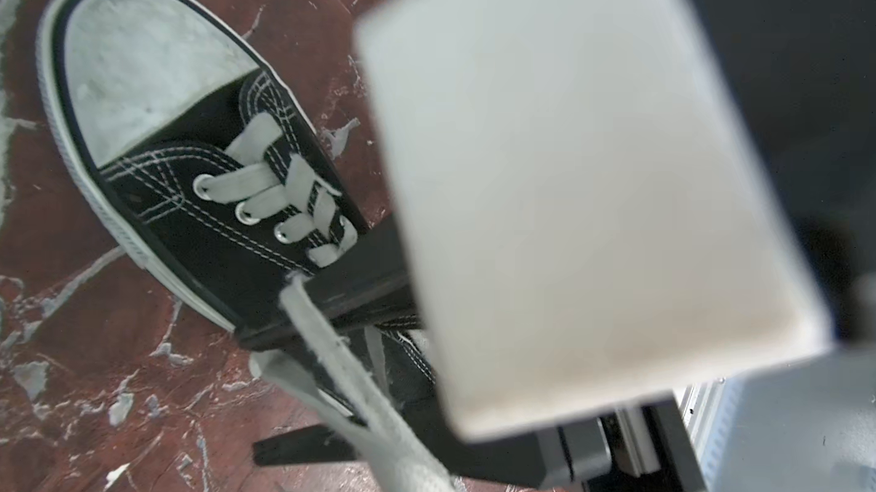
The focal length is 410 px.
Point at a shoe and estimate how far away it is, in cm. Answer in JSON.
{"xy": [203, 172], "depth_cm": 16.4}
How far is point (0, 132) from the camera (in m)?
0.16
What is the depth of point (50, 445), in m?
0.17
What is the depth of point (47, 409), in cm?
16.6
